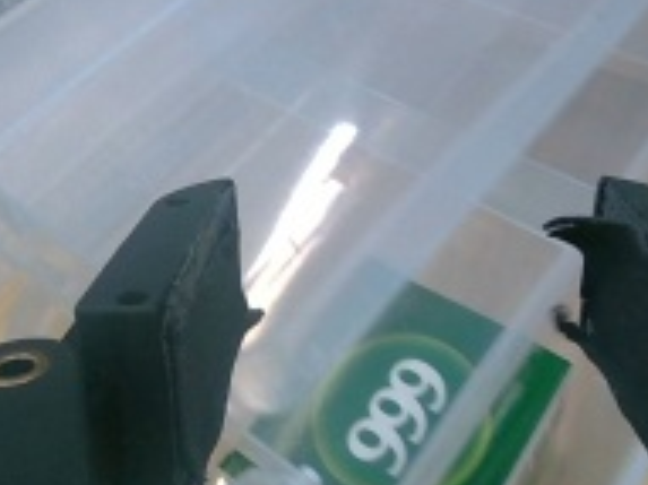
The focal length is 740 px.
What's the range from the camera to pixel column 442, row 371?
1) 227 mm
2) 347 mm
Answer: 1
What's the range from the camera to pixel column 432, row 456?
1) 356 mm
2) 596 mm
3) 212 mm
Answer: 3
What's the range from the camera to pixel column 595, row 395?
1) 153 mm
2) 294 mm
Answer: 2
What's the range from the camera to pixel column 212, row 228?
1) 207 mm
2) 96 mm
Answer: 2
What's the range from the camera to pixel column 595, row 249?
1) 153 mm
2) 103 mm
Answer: 2
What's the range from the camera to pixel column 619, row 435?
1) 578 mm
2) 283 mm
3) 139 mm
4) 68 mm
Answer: 2
